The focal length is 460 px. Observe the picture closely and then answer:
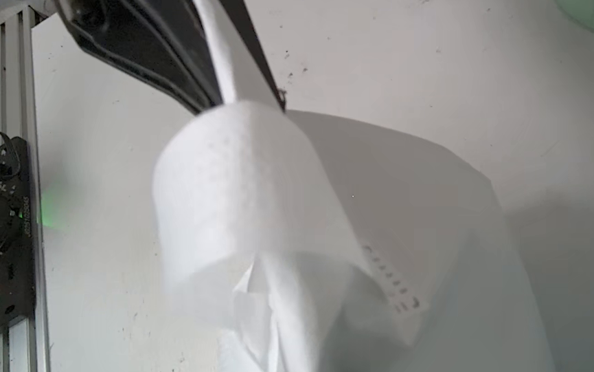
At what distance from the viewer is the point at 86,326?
0.430 meters

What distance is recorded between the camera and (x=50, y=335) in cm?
44.2

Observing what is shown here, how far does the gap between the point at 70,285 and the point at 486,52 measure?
0.420 meters

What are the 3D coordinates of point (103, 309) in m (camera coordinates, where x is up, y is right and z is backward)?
(-0.099, -0.168, -0.429)

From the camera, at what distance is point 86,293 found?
0.443 metres

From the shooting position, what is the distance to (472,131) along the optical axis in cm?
34.9

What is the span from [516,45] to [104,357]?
419 mm

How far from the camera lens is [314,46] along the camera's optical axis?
438 mm

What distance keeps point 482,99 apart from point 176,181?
0.323 m

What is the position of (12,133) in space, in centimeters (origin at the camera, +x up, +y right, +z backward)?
(6.0, -33.3, -56.9)

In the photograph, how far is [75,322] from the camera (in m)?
0.436

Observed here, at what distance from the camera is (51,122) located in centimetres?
54.7

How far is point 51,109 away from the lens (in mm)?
557

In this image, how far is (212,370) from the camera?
0.369 meters

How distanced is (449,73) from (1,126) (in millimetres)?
528

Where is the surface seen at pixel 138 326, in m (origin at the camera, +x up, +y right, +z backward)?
(-0.109, -0.131, -0.409)
